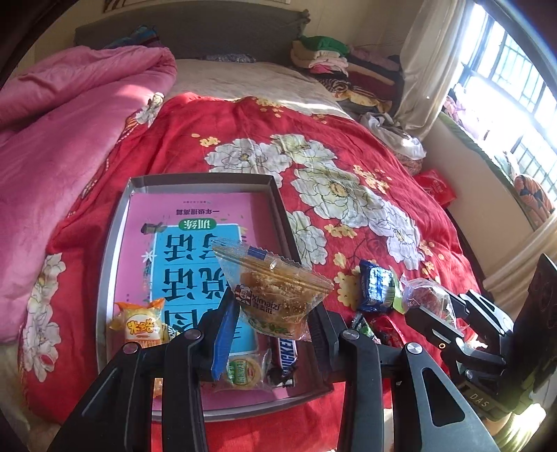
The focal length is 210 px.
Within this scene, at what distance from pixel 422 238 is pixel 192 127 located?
55.5cm

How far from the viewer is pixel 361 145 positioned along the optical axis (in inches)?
21.73

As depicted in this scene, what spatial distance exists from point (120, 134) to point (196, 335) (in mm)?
477

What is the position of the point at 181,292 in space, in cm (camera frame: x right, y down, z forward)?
(-10.3, 6.0, 21.8)

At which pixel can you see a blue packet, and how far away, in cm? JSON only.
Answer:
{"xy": [376, 284], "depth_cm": 25.8}

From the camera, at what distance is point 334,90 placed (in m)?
1.262

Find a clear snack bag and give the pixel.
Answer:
(278, 292)

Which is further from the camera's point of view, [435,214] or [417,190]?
[417,190]

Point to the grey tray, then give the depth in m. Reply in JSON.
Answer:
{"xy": [111, 250], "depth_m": 0.203}

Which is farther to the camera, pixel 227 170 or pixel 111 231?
pixel 227 170

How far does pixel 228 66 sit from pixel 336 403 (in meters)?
1.569

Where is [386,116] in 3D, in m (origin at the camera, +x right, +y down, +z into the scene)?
(0.874, -0.949, 1.315)

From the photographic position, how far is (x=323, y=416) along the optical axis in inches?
6.64

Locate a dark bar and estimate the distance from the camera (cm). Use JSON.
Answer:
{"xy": [287, 354], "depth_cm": 18.9}

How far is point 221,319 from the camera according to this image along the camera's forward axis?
88 mm

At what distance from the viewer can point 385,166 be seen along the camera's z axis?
0.504 metres

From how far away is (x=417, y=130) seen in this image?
1.271m

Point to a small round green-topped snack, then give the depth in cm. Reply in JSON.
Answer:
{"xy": [244, 372], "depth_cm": 16.7}

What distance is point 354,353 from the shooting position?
0.067 metres

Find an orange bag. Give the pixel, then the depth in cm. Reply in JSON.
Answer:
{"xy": [139, 324], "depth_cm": 14.9}

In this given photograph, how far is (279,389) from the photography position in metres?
0.182

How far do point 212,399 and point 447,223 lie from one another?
1.893 feet

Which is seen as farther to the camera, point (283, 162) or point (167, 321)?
point (283, 162)
